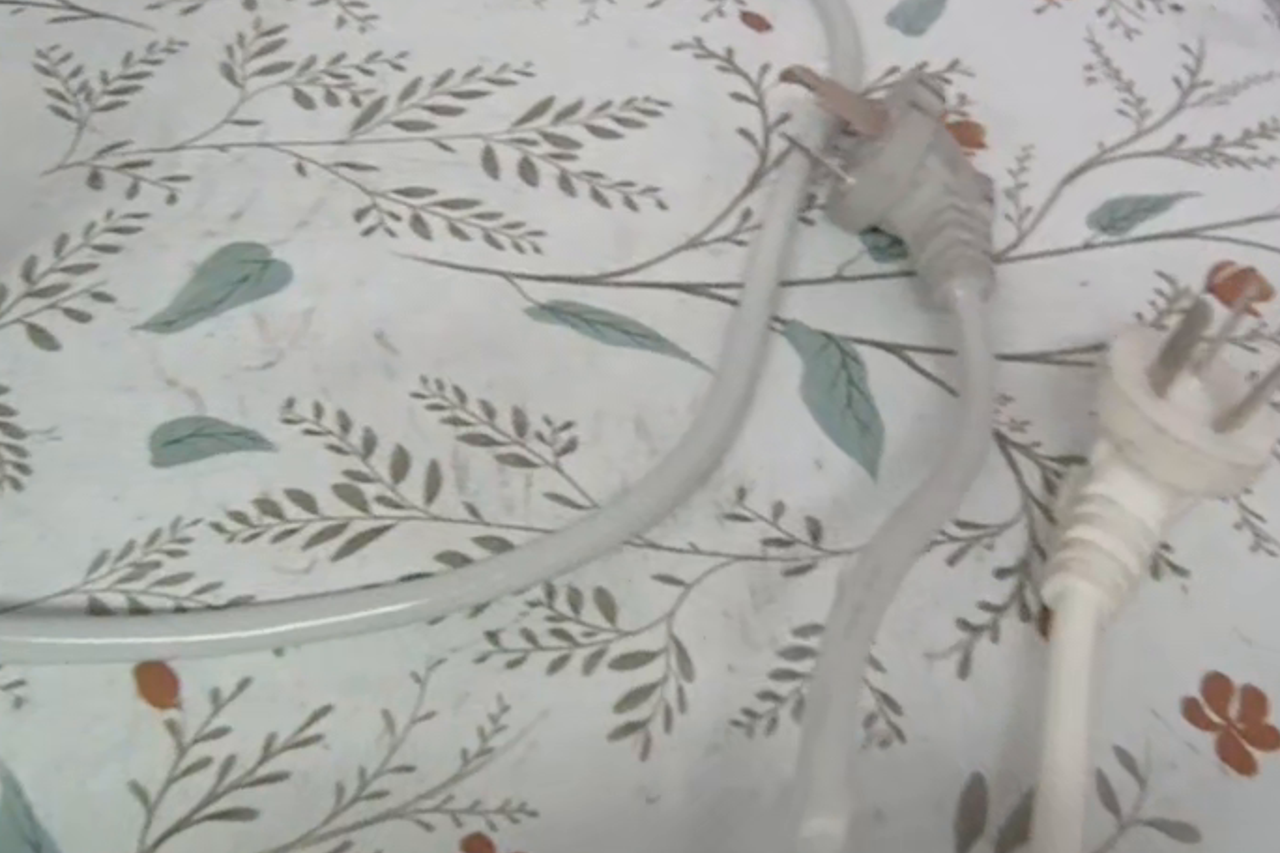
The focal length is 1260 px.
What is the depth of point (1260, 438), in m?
0.221
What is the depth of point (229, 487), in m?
0.235
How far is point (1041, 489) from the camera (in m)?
0.245
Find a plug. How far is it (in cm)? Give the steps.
Pixel: (1196, 425)
Edges: (1097, 435), (1252, 481)
Span in pixels = √((1252 - 1097)² + (481 - 435)²) = 162 px
Real span ≈ 2.6 cm
Distance from the camera = focal length · real span / span in pixels = 1260 · 2.6 / 162 = 20.2 cm
